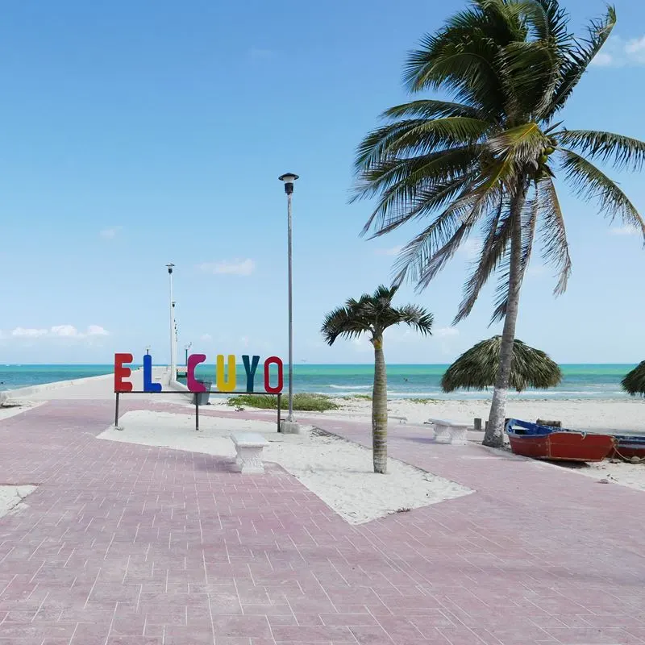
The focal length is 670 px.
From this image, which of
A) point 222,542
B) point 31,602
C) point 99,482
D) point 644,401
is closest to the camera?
point 31,602

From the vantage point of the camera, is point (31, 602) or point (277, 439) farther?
point (277, 439)

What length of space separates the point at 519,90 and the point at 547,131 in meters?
1.31

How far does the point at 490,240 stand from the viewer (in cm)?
1703

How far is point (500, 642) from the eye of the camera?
4.34 metres

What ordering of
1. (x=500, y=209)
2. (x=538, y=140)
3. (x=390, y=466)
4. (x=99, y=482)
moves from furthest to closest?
(x=500, y=209) > (x=538, y=140) > (x=390, y=466) > (x=99, y=482)

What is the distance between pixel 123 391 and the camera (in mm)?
16281

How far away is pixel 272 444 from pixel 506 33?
10670mm

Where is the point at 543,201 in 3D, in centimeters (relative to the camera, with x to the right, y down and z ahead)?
(540, -295, 1630)

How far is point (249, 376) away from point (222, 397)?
62.9ft

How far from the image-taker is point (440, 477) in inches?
419

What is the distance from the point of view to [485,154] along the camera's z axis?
1559 centimetres

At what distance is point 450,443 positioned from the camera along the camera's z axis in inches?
615

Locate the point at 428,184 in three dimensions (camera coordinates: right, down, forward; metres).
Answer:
(2.63, -3.43, 16.50)

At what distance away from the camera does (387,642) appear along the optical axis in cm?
428

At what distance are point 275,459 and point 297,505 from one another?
4.06 m

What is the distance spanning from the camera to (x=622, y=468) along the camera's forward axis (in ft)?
44.5

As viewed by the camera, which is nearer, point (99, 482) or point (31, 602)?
point (31, 602)

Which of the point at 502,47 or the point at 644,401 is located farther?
the point at 644,401

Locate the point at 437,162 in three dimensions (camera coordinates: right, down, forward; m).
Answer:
(2.70, -3.76, 15.66)

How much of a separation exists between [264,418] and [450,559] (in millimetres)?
15709

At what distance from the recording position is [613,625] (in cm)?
469

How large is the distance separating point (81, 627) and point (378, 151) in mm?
13979
